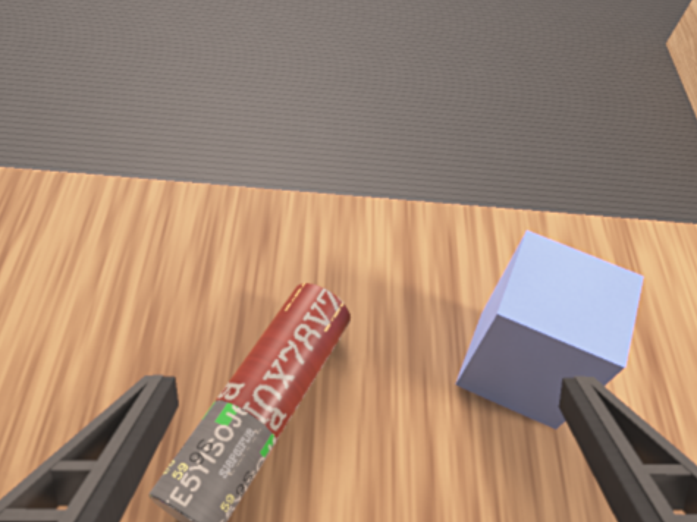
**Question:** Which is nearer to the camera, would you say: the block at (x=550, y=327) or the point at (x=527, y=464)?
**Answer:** block at (x=550, y=327)

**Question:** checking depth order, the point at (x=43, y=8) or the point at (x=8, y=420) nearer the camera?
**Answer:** point at (x=8, y=420)

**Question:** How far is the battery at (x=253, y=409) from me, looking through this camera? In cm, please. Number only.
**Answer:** 14.4

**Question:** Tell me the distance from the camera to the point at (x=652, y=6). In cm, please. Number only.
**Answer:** 189.5

